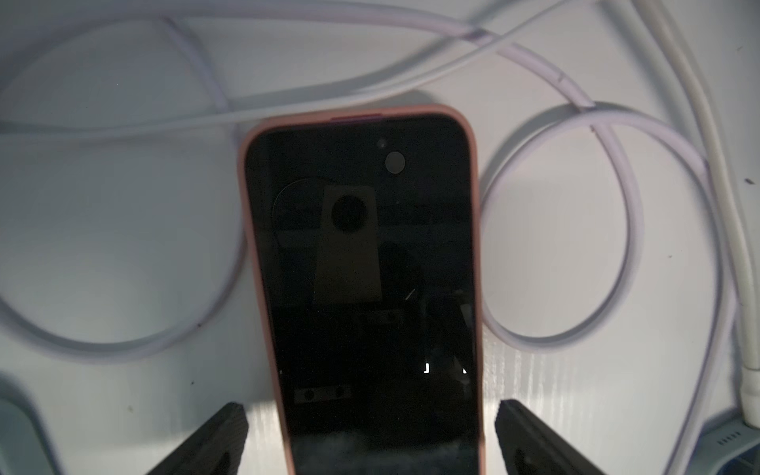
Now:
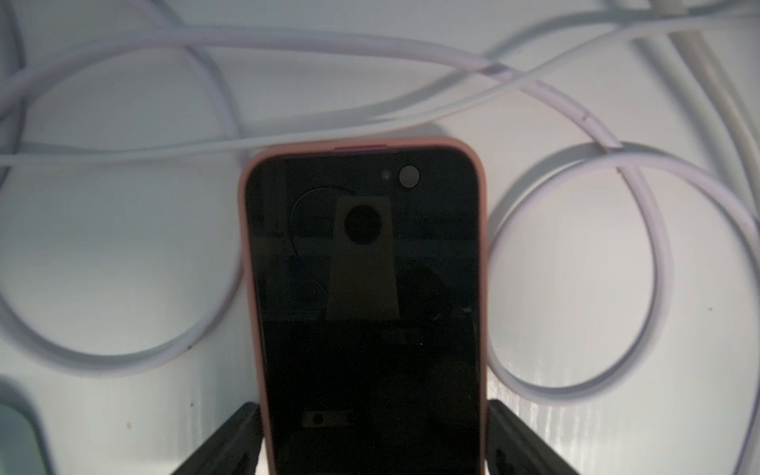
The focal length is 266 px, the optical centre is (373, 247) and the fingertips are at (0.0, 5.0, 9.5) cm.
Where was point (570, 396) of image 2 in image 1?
[553, 344]
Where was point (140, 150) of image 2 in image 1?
[127, 128]
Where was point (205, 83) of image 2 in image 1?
[188, 56]
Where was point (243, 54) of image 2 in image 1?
[225, 25]
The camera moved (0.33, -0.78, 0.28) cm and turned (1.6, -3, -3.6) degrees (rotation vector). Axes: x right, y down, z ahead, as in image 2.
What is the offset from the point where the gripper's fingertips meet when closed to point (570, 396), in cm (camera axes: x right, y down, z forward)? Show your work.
Match in image 1: (553, 344)
Lens distortion: small, but non-square pixels can throw off triangulation
Estimated depth ≈ 9.7 cm
Right of the camera ≈ 7.2 cm
Down from the camera ≈ 5.1 cm
Offset = (right, down, depth) − fingertips = (7.2, 5.1, 9.7) − (0.0, 5.0, 9.5) = (7.2, 0.1, 0.2) cm
If I closed now, would that point be between the fingertips? no
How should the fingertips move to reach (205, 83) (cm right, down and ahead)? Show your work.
Match in image 1: (188, 56)
Lens distortion: small
Without the rotation = (188, 56) rotated by (-1.6, 3, 3.6) degrees = (223, 63)
Disparity in y = 63 − 83 = -20 px
Pixels from centre = 63 − 247 = -184 px
Depth = (focal length × move down − pixels from centre × move ahead) / disparity = (266 × (-0.78) − (-184) × 0.28) / (-20) = (-207.48 − (-51.52)) / (-20) = -155.96 / (-20) = 7.8 cm
Right of the camera ≈ -4.9 cm
Down from the camera ≈ -4.5 cm
Offset = (right, down, depth) − fingertips = (-4.9, -4.5, 7.8) − (0.0, 5.0, 9.5) = (-4.9, -9.5, -1.7) cm
If I closed now, would that point be between the fingertips? no
